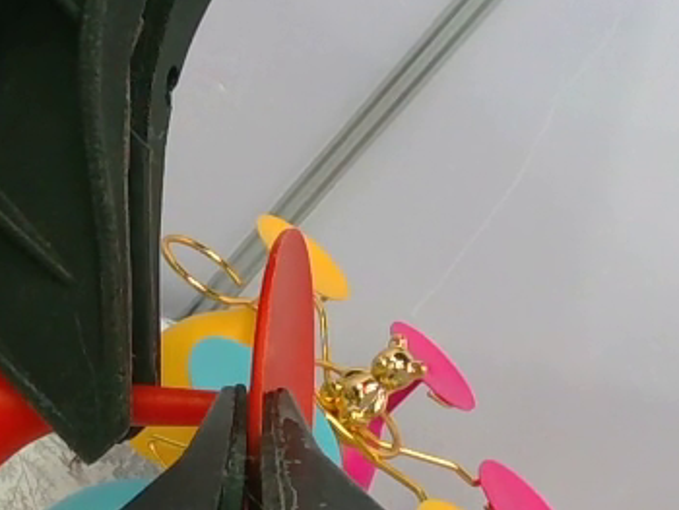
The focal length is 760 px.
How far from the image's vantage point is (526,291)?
764 millimetres

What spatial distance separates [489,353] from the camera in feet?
2.525

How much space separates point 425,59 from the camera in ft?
2.985

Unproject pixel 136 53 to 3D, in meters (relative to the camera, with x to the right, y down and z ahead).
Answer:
(-0.042, -0.042, 0.157)

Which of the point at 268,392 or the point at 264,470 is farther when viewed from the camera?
the point at 268,392

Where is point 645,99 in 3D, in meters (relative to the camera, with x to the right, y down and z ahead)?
(0.284, -0.144, 0.751)

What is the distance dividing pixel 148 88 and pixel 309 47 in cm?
72.0

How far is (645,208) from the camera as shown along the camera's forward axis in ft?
2.357

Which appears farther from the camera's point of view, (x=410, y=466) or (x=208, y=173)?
(x=208, y=173)

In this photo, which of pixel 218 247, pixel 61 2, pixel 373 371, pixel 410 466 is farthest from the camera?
pixel 218 247

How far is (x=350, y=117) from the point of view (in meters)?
0.945

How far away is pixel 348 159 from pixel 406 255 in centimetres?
15.9

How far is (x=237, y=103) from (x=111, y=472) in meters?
0.424

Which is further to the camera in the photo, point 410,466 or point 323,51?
point 323,51

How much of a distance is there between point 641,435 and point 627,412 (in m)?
0.022

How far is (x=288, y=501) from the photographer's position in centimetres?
8.8

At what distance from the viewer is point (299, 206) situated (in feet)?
3.189

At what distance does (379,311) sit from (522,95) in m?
0.276

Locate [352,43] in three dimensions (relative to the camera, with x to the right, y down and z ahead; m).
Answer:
(0.012, -0.236, 0.876)

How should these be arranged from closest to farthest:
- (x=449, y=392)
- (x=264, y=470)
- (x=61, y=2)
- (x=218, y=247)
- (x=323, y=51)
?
1. (x=264, y=470)
2. (x=61, y=2)
3. (x=449, y=392)
4. (x=323, y=51)
5. (x=218, y=247)

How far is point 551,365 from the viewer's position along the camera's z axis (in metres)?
0.727

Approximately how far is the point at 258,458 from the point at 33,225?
66mm

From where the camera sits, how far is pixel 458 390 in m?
0.501
